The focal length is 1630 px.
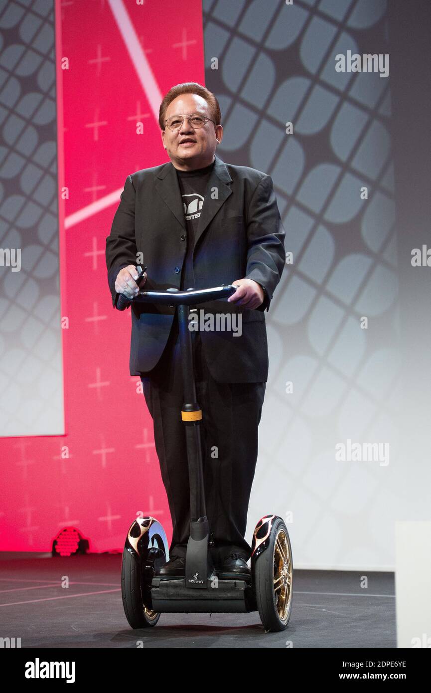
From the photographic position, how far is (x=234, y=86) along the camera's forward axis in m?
8.52

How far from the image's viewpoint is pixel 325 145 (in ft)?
26.9

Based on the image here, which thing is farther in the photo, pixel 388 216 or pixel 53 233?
pixel 53 233

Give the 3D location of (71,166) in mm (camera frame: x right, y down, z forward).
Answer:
(-814, -1018, 9227)

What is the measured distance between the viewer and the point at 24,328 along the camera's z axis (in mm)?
9508

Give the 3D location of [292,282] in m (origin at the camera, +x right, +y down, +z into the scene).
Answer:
(0.39, -0.32, 8.27)

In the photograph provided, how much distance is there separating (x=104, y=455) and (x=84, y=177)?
1.57 meters

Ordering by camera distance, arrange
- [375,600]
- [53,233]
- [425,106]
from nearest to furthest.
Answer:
[375,600] → [425,106] → [53,233]

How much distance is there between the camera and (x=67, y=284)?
30.3 feet

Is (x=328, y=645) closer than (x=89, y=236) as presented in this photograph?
Yes

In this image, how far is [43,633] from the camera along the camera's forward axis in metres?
5.19

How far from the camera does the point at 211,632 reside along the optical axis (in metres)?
5.09

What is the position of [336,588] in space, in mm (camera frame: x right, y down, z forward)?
(517, 1035, 6996)

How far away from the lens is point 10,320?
31.4 ft

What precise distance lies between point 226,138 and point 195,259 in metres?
3.46

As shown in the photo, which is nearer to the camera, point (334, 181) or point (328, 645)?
point (328, 645)

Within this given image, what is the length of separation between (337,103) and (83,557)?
276 centimetres

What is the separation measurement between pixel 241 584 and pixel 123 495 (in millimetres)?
4101

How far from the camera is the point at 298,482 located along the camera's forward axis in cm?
814

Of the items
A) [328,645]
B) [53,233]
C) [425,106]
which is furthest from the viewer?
[53,233]

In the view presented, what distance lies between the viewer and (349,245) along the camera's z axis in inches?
319

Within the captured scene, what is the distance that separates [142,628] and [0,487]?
424 centimetres

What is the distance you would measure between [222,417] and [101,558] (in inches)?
146
